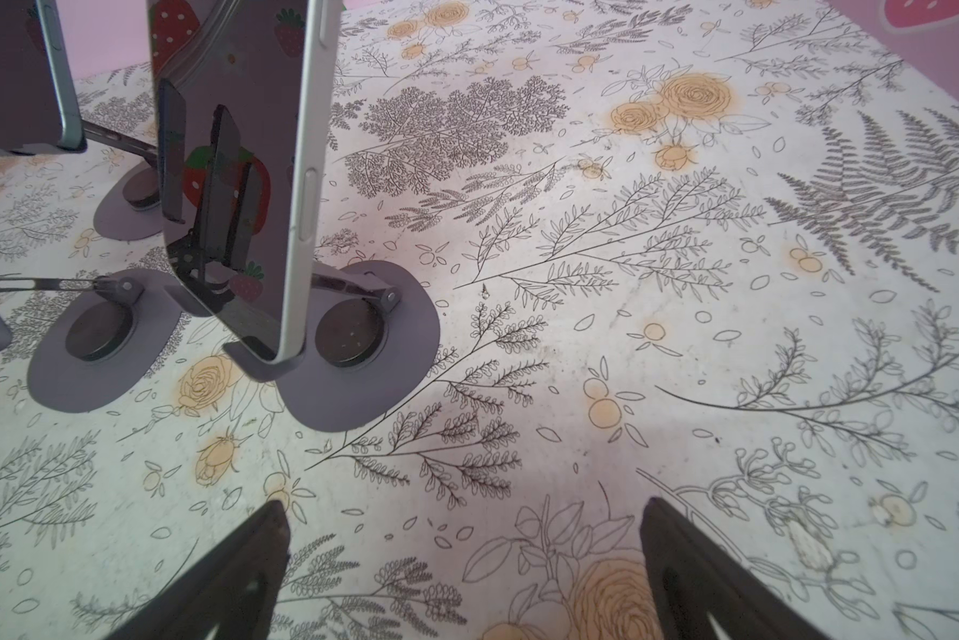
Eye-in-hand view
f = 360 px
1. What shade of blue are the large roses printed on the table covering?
The large printed roses aren't blue; they are yellow-orange.
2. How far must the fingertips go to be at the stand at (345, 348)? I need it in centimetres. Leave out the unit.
10.3
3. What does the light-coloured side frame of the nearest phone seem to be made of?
Metal
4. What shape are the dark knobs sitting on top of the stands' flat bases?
Round, like short discs
